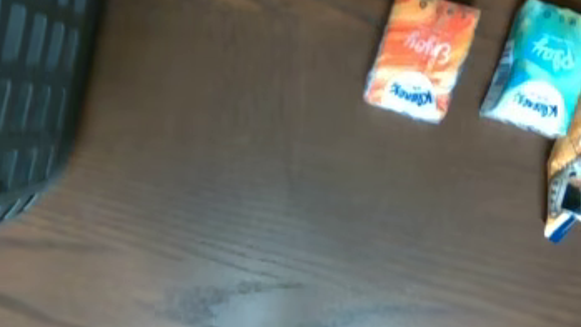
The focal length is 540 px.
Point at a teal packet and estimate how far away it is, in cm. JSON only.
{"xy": [556, 37], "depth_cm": 32.5}
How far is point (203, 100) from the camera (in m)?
0.37
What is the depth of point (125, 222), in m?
0.39
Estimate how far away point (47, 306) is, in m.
0.40
